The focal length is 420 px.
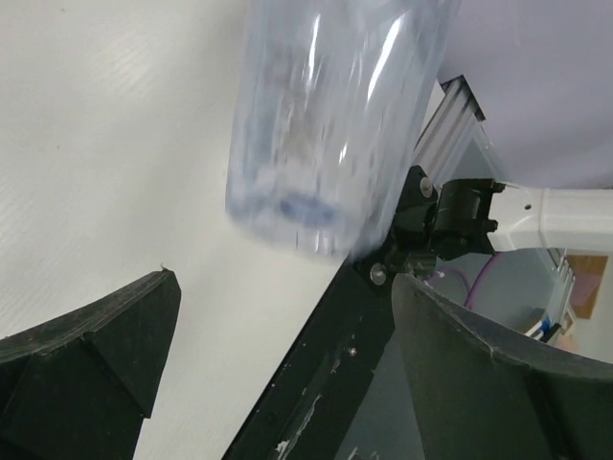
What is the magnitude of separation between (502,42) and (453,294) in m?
0.39

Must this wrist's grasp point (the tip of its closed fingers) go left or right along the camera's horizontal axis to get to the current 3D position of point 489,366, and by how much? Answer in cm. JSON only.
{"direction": "right", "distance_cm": 4.1}

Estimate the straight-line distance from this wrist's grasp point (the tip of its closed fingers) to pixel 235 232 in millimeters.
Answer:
287

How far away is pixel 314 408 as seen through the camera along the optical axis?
478mm

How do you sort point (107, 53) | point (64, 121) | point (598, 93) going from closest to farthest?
point (64, 121)
point (107, 53)
point (598, 93)

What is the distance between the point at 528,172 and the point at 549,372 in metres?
0.84

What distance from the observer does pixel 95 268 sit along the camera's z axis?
0.34 meters

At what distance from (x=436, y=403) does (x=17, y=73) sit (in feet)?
1.22

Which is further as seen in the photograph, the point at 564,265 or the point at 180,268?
the point at 564,265

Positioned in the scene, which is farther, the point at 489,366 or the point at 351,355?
the point at 351,355

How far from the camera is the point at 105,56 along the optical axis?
0.36 meters

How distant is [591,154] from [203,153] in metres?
0.67

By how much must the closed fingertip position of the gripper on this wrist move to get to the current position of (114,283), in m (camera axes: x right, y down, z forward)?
(-0.158, 0.028, 0.203)

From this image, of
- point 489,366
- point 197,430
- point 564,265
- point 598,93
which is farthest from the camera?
point 564,265

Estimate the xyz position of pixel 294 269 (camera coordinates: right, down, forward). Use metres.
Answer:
(-0.014, 0.045, 0.474)

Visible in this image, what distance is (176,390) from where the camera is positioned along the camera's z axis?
1.254 ft

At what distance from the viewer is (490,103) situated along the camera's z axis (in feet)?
2.37

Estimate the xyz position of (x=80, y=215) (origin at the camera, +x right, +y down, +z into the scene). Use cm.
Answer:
(-18.7, -1.2, 33.9)

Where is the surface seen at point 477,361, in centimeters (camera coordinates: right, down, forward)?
(3.2, 2.5, 7.9)

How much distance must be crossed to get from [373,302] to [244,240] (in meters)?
0.20

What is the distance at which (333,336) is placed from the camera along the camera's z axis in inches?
19.75

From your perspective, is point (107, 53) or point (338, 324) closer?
point (107, 53)

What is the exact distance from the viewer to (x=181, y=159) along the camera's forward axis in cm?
39.6

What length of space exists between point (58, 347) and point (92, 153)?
31.3 cm

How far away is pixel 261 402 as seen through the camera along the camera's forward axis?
1.443 feet

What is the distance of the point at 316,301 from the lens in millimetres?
492

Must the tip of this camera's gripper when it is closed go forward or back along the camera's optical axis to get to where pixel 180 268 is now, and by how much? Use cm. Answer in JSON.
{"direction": "forward", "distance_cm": 24.1}
